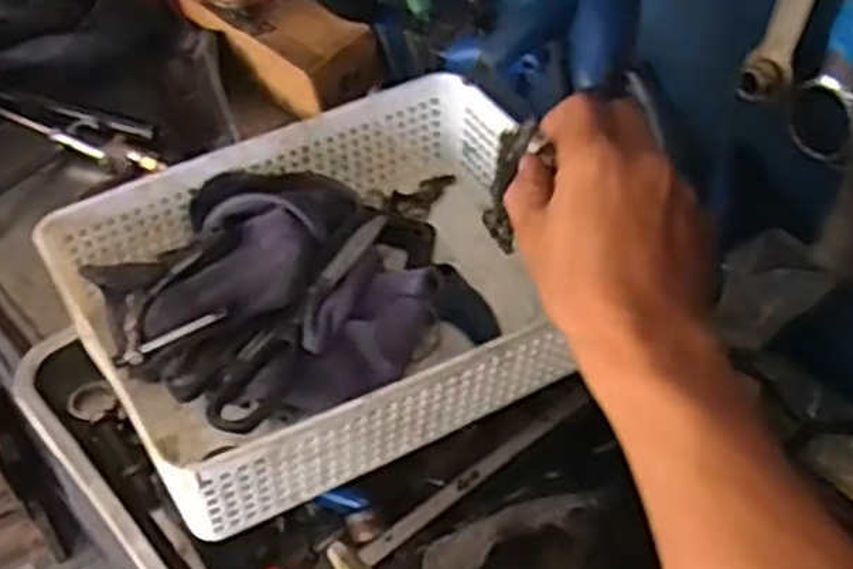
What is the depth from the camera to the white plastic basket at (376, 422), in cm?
63.8
